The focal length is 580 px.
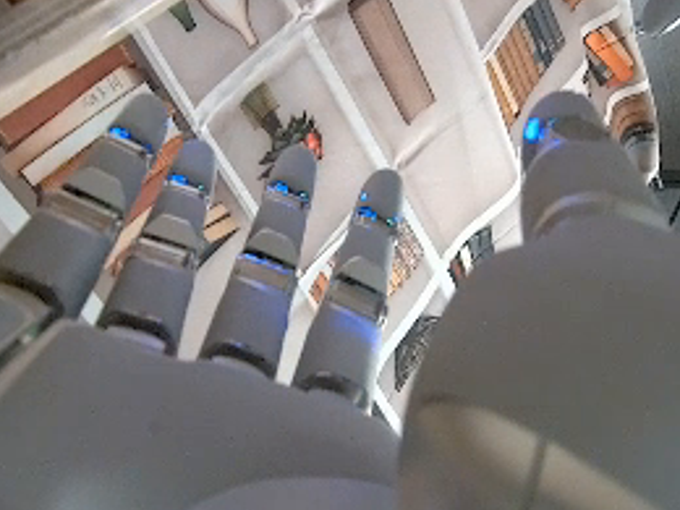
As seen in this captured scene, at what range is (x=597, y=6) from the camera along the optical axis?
0.998m

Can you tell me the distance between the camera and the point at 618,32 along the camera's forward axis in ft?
3.411

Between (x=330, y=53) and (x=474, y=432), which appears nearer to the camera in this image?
(x=474, y=432)

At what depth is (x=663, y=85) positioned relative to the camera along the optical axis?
2.047 m

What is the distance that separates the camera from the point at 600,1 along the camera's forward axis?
3.283 feet

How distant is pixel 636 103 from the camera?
3.580 feet

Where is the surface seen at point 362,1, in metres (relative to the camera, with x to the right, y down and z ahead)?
(0.026, -0.274, 0.662)

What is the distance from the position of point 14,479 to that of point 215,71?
1.792 feet

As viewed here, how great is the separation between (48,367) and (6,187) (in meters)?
0.459

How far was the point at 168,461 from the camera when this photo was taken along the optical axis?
6.2 cm

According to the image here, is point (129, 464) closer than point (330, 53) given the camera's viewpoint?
Yes

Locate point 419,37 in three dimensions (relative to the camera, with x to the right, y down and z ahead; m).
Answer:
(0.100, -0.252, 0.713)

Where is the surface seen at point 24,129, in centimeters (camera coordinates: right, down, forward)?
(-25.4, -9.4, 46.3)

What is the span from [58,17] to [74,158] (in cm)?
37.9

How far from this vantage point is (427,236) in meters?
0.769

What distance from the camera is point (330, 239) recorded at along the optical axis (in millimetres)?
664

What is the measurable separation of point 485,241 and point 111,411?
2.664 ft

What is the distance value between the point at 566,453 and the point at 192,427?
4.0 cm

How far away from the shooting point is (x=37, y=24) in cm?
13.8
